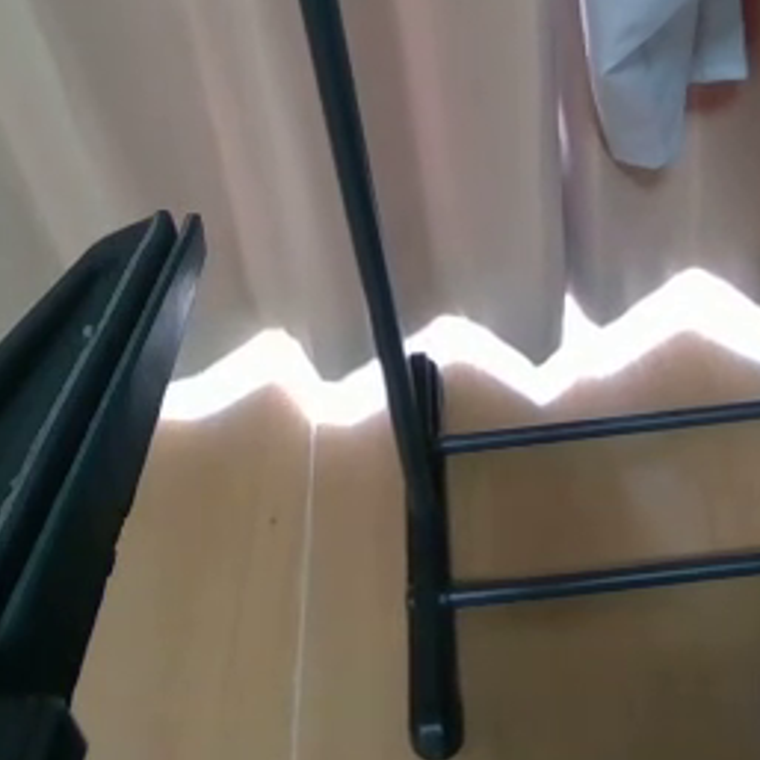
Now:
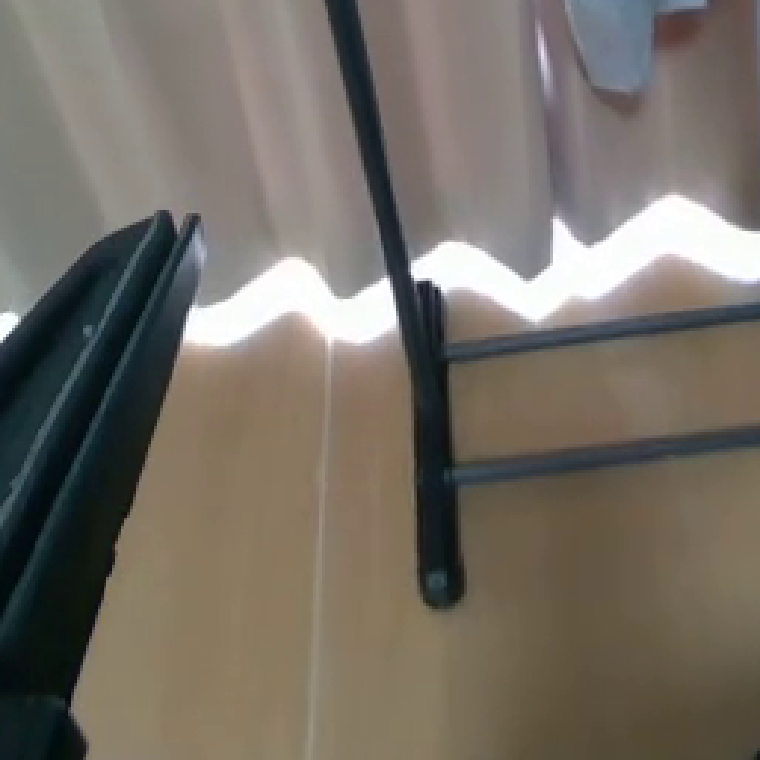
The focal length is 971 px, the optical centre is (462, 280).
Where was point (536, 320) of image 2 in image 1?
[543, 405]
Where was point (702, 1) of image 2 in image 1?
[742, 71]
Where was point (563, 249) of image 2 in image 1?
[574, 329]
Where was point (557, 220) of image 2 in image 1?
[569, 296]
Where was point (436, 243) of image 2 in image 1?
[432, 317]
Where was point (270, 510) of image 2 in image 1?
[242, 625]
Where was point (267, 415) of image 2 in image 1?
[242, 509]
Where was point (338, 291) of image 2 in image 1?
[324, 372]
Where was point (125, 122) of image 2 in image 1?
[87, 186]
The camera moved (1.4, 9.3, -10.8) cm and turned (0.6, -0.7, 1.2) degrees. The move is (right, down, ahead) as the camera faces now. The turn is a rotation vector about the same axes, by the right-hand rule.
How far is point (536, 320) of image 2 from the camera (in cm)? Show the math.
Match in image 1: (543, 405)
Lens distortion: small
Corrected for the turn = (543, 405) rotated by (-0.6, 0.7, -1.2) degrees = (558, 414)
Disparity in y = 414 - 320 = 94 px
Pixels from centre = 414 - 280 = 134 px
Depth = (focal length · move down - pixels from centre · move ahead) / disparity = (971 · 9.3 - 134 · (-10.8)) / 94 = (9030.3 - (-1447.2)) / 94 = 10477.5 / 94 = 111.5 cm
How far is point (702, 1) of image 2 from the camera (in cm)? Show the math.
Match in image 1: (742, 71)
Lens distortion: small
Corrected for the turn = (742, 71) rotated by (-0.6, 0.7, -1.2) degrees = (750, 75)
Disparity in y = 75 - 1 = 74 px
Pixels from centre = 75 - 280 = -205 px
Depth = (focal length · move down - pixels from centre · move ahead) / disparity = (971 · 9.3 - (-205) · (-10.8)) / 74 = (9030.3 - 2214) / 74 = 6816.3 / 74 = 92.1 cm
